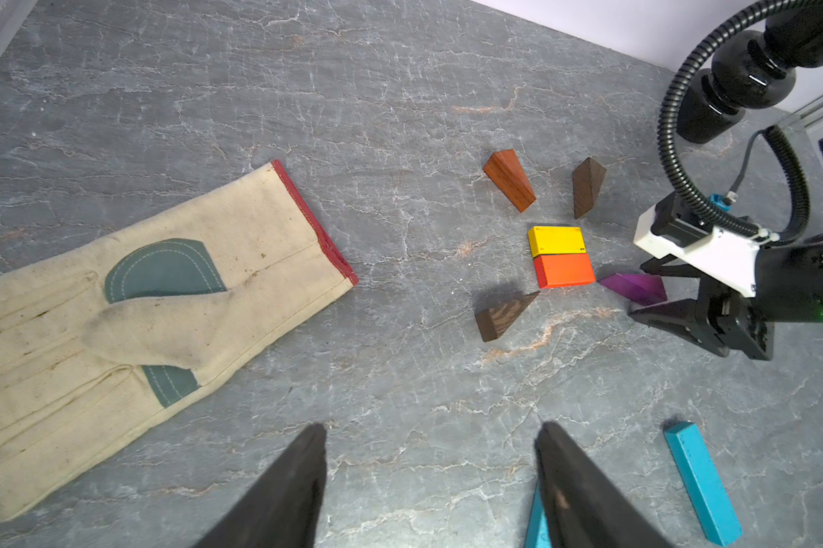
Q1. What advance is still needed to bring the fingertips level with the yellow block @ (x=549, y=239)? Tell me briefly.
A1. Looks like 24.8 centimetres.

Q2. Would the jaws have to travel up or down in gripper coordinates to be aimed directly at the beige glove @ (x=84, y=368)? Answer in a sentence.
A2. In the end effector's frame, pointing straight at the beige glove @ (x=84, y=368) requires the gripper to move down.

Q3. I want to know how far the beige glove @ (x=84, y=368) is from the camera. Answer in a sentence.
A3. The depth is 20.7 centimetres.

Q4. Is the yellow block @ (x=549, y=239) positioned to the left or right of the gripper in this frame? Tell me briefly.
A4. From what I can see, right.

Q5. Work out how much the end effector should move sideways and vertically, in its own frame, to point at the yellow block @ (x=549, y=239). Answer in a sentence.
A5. The gripper should go 13.1 centimetres right and 4.4 centimetres down.

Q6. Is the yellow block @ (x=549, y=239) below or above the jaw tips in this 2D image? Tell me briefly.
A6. In the 2D image, the yellow block @ (x=549, y=239) is above the jaw tips.

